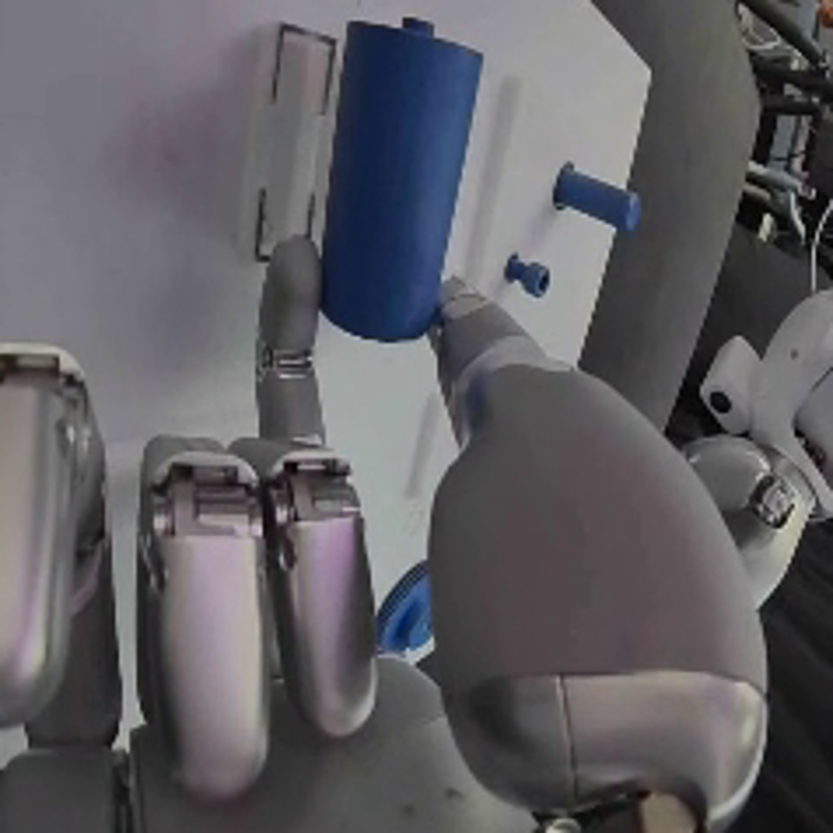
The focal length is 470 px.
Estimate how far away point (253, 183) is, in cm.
13.2
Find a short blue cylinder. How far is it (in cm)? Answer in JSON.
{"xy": [407, 96], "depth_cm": 9.3}
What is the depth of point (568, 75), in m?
0.21
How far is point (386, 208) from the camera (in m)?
0.10
